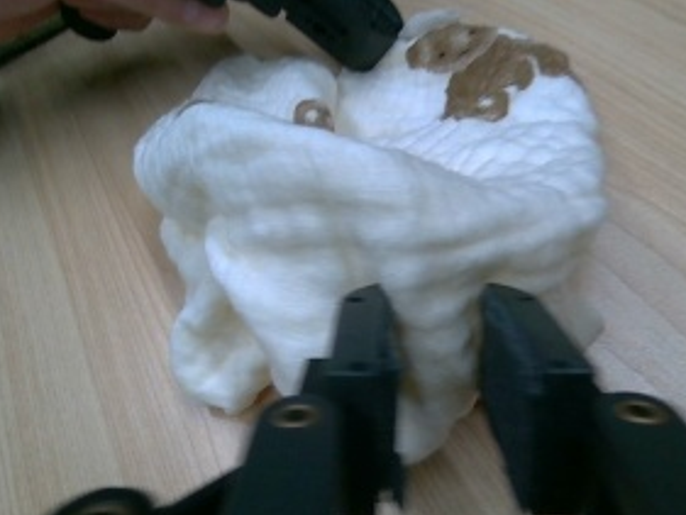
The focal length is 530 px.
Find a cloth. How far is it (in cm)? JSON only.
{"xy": [404, 174], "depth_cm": 9.8}
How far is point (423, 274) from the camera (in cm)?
9.8
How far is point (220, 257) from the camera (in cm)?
12.1
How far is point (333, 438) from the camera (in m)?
0.06
